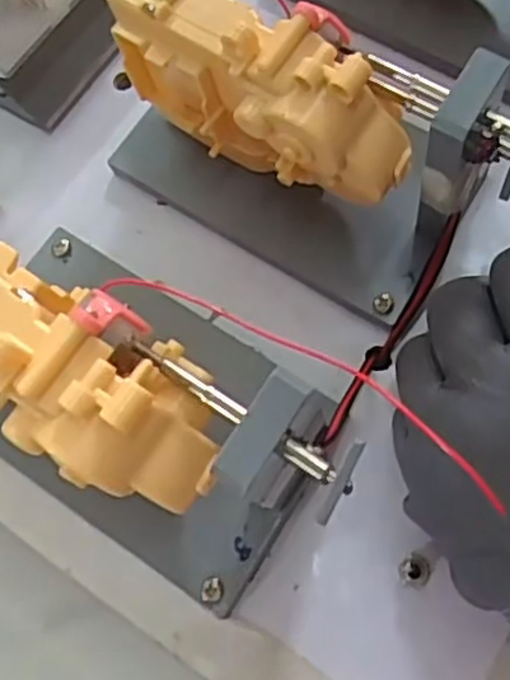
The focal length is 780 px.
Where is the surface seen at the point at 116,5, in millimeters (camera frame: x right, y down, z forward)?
(-41, -97, 219)

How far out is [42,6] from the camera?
26.7 centimetres

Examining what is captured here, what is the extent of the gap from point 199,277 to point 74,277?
0.042m

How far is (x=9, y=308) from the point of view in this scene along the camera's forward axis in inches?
7.71

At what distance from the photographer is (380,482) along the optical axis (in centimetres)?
25.0

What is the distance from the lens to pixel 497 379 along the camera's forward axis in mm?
202

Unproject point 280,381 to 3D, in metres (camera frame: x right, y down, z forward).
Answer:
(0.006, 0.009, 0.178)

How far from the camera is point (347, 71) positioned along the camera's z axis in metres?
0.195

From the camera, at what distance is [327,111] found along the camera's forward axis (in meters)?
0.199

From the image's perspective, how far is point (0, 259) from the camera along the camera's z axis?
0.681 feet

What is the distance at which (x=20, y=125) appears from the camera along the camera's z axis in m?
0.300

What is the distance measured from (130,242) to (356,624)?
145 millimetres

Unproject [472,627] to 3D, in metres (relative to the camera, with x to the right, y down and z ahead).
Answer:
(0.064, 0.082, 0.238)

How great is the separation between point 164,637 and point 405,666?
0.071 m

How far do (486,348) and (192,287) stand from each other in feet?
0.359

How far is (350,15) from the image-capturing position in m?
0.284
